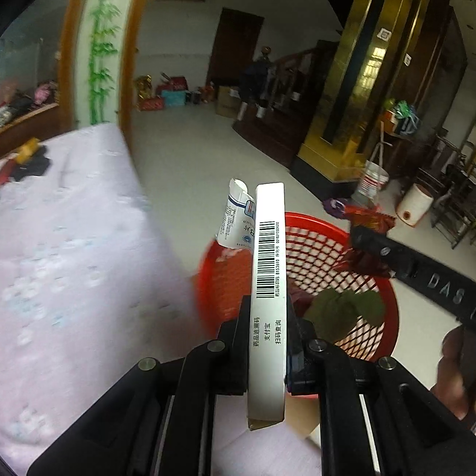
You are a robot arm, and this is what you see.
Where in the image can you see a white barcode carton? Not visible? Then just say n/a. Answer: (268, 278)
